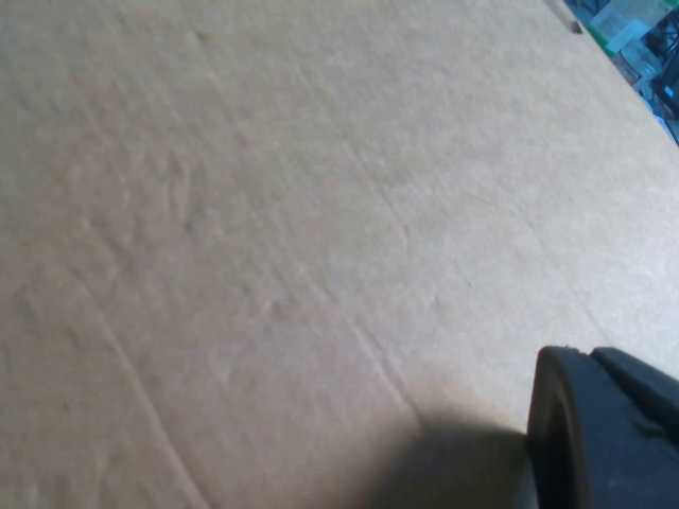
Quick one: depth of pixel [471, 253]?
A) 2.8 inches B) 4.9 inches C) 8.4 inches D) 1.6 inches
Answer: C)
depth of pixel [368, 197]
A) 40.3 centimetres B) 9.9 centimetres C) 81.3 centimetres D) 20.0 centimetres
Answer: D)
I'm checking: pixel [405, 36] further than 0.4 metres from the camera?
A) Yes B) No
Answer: B)
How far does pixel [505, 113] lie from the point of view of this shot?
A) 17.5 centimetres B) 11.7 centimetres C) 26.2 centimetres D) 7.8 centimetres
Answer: C)
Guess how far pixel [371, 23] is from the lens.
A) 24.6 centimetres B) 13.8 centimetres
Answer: A)
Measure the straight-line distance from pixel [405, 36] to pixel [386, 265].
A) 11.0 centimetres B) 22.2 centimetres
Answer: A)
